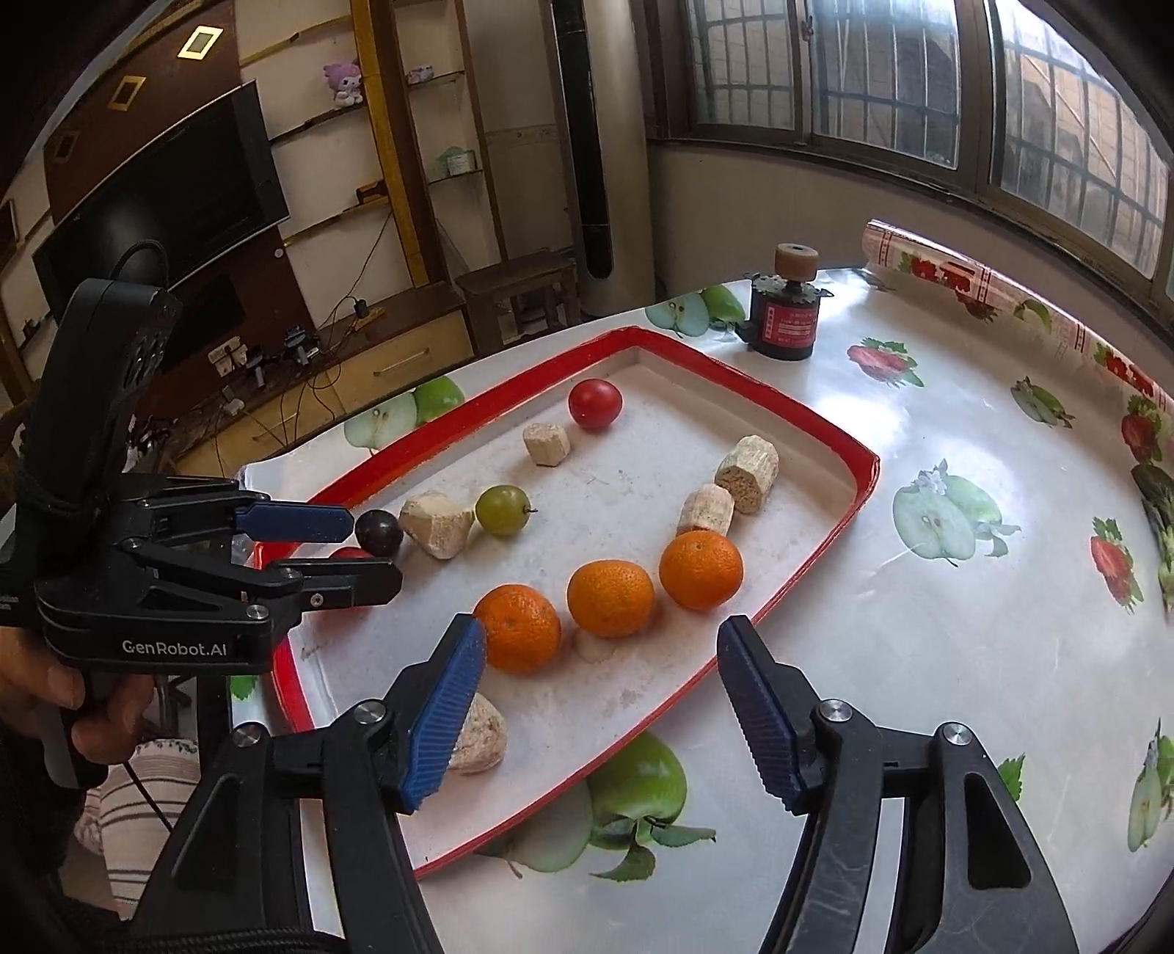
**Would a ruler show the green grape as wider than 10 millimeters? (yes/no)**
yes

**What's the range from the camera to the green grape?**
About 221 millimeters from the camera.

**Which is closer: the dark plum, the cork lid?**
It looks like the dark plum is nearer.

